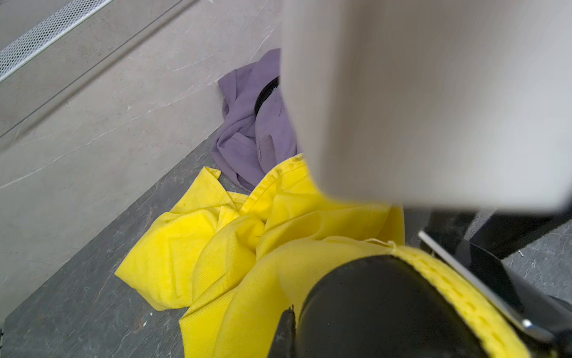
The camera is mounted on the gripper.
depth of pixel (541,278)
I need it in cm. The depth is 24.8 cm.
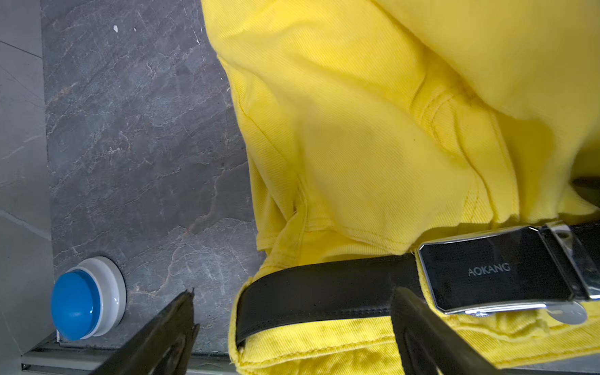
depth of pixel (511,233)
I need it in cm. The depth is 14.7 cm.
